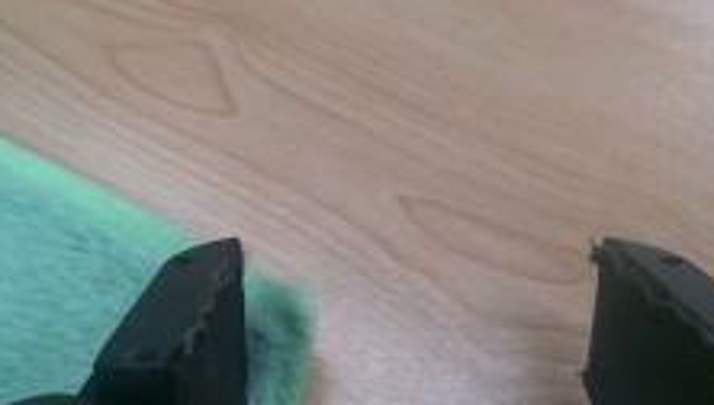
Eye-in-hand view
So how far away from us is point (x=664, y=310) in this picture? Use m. 0.08
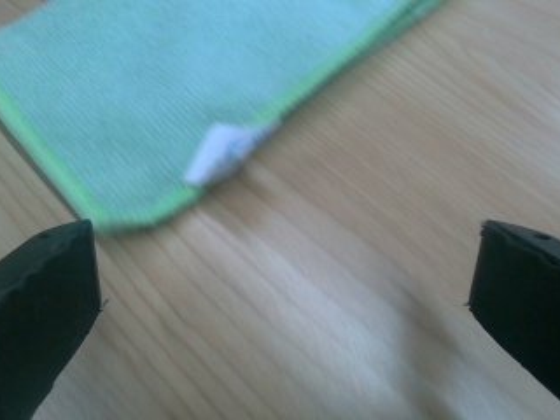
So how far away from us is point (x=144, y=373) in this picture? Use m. 0.10
